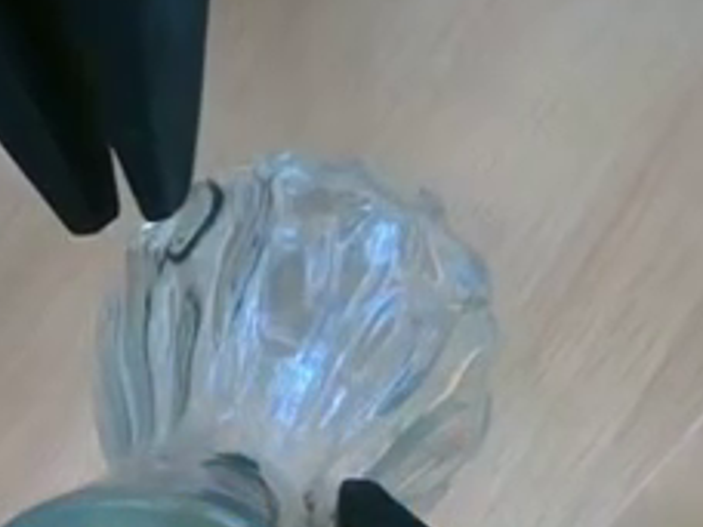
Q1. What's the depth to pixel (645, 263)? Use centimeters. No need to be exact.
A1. About 19 centimeters.

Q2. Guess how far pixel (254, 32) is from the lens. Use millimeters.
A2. About 201 millimeters.

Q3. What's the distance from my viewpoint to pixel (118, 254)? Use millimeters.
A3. About 212 millimeters.

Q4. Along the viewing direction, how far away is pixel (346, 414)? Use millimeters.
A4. About 119 millimeters.

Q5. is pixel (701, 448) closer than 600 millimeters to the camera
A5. Yes.

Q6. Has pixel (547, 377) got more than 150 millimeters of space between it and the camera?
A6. Yes.

